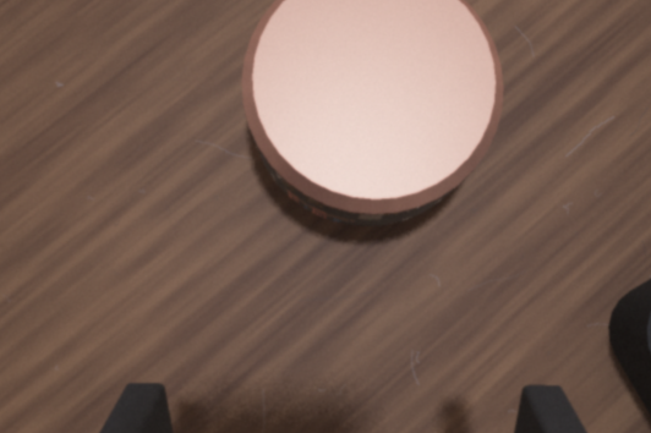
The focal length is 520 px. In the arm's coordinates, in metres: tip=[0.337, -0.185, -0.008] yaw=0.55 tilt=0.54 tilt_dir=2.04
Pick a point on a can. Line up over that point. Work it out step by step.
Can: at (371, 92)
Spot straight below the gripper: (334, 379)
Gap right in the image ≈ 0.010 m
Gap up in the image ≈ 0.095 m
Image right, in the arm's axes = (cos(yaw), sin(yaw)) = (cos(0.55), sin(0.55)) = (0.853, 0.523)
Image up, in the arm's axes = (-sin(yaw), cos(yaw)) = (-0.523, 0.853)
Move = gap right × image right + gap up × image up = 0.010 × (0.853, 0.523) + 0.095 × (-0.523, 0.853) = (-0.041, 0.086) m
Target = tip + move = (0.337, -0.185) + (-0.041, 0.086) = (0.296, -0.099) m
Distance to move = √((-0.041)² + 0.086²) = 0.095 m
Already lined up (within 0.02 m)? 0.095 ≥ 0.02, so no
